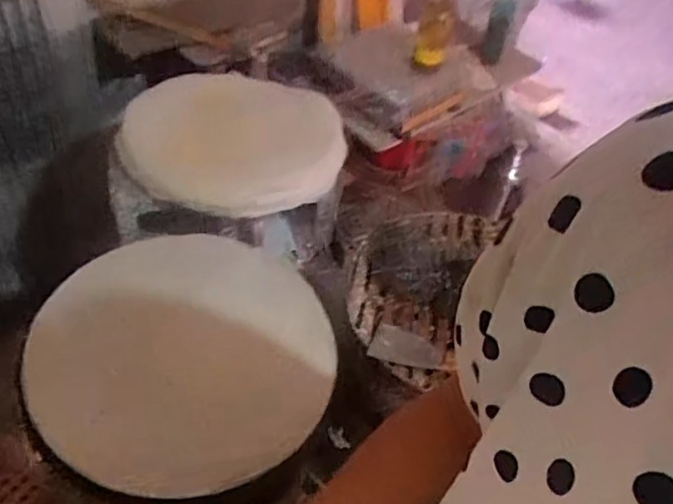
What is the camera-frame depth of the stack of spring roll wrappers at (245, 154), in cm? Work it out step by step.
Opposite edges: (121, 122), (341, 169)
Physical size across the view ≈ 38.9 cm
Size in pixels = √((341 - 121)² + (169 - 122)²) = 225 px
Focal length ≈ 590 px
Distance from the camera = focal length · physical size / size in pixels = 590 · 38.9 / 225 = 102.0 cm
